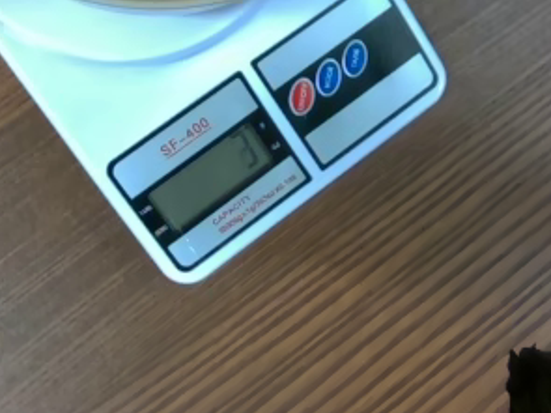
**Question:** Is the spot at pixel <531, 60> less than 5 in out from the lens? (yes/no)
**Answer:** No.

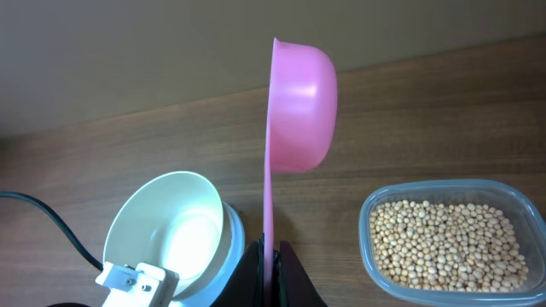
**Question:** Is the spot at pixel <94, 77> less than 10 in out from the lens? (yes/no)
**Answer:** No.

